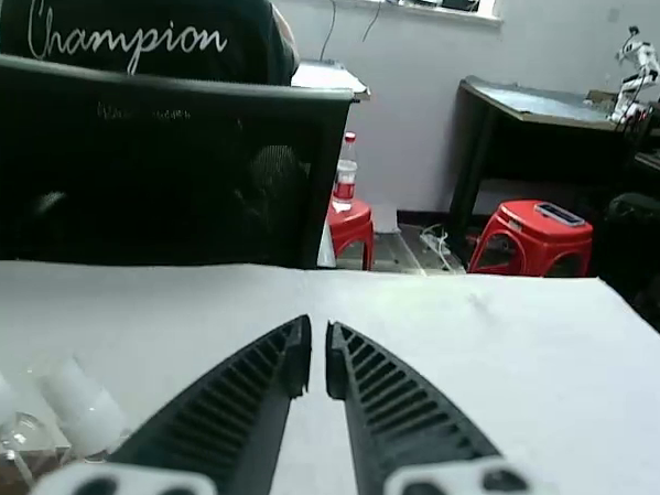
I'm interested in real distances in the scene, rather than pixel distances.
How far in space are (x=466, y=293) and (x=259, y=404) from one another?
45.3cm

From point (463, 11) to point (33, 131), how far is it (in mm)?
1874

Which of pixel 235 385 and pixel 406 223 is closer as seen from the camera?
pixel 235 385

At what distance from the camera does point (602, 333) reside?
48.1 cm

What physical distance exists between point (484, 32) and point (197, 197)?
181.1 centimetres

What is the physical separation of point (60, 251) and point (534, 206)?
1367mm

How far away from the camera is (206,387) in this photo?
0.092 metres

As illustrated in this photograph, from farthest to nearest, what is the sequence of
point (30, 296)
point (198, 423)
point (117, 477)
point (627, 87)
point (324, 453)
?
point (627, 87)
point (30, 296)
point (324, 453)
point (198, 423)
point (117, 477)

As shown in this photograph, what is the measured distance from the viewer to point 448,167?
2.154 metres

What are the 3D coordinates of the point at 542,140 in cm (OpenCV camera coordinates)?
(82.2, -41.3, 191.2)

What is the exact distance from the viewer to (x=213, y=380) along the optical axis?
94 millimetres

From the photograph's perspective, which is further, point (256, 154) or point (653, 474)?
point (256, 154)

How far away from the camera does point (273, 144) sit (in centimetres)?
52.6

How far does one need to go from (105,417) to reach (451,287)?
394 mm

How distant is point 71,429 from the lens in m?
0.187

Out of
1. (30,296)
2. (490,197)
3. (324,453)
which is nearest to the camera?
(324,453)

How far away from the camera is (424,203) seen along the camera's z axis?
2211 mm

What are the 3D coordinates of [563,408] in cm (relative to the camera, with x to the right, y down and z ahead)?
(18.3, 12.6, 38.5)

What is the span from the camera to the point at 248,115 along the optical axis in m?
0.480

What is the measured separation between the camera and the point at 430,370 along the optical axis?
408mm

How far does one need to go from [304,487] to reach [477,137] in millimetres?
1811

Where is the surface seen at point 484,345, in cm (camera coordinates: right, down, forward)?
(13.9, 8.8, 44.4)

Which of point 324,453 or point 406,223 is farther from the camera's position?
point 406,223
